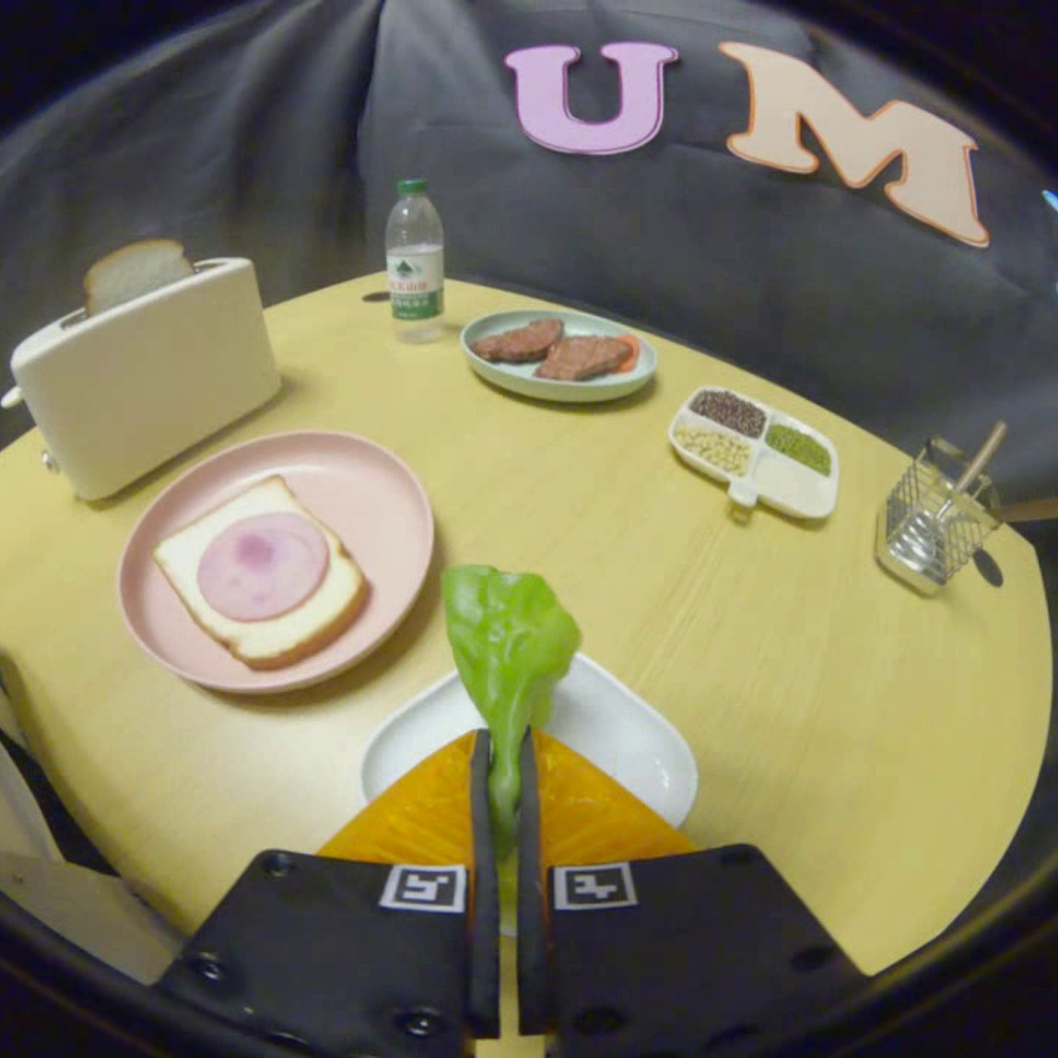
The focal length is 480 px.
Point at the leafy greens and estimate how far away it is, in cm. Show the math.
Location: (510, 647)
Endpoints: (468, 696), (569, 668)
Span in pixels = √((569 - 468)² + (696 - 668)²) = 105 px
Real span ≈ 3.3 cm
Distance = focal length · real span / span in pixels = 480 · 3.3 / 105 = 15.1 cm
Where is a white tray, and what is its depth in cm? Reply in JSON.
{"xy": [632, 735], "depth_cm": 22.4}
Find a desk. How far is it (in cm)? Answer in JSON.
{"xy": [808, 676], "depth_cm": 25.3}
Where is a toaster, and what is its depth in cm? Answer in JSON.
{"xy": [147, 375], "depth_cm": 27.3}
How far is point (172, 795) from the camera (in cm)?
18.0
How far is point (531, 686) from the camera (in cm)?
14.0
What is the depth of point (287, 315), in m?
0.588
